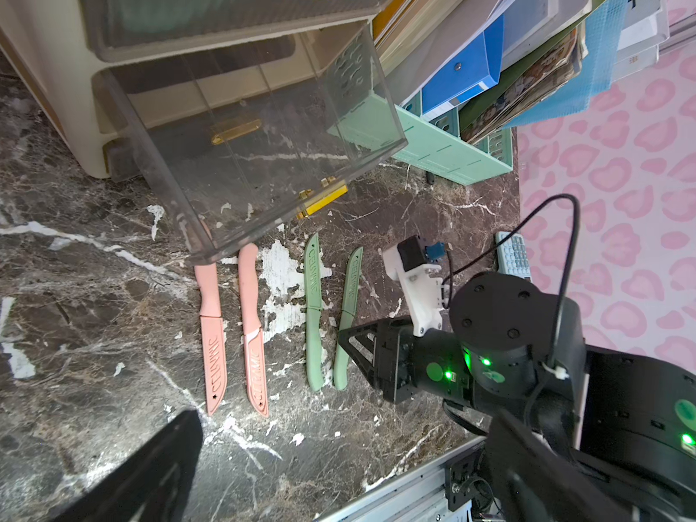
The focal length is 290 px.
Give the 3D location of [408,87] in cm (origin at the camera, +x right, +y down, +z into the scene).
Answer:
(6.6, -17.7, 31.9)

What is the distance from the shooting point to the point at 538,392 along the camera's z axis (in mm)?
169

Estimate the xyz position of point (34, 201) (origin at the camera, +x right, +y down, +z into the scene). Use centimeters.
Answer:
(-23.1, -4.1, 21.1)

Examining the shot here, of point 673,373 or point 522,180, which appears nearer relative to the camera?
point 673,373

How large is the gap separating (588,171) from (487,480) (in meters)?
0.68

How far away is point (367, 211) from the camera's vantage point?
412 mm

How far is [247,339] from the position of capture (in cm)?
29.3

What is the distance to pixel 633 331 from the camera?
643 mm

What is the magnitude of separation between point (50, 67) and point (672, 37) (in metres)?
0.96

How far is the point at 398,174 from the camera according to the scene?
1.496 ft

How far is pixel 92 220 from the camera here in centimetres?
23.0

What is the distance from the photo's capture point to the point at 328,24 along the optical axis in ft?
0.60

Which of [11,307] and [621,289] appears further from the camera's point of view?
[621,289]

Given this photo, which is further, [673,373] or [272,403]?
[272,403]

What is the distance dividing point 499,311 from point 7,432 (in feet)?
1.12

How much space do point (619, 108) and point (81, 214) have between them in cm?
97.7

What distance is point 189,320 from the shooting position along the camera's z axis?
0.27m

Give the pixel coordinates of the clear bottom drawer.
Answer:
(261,149)
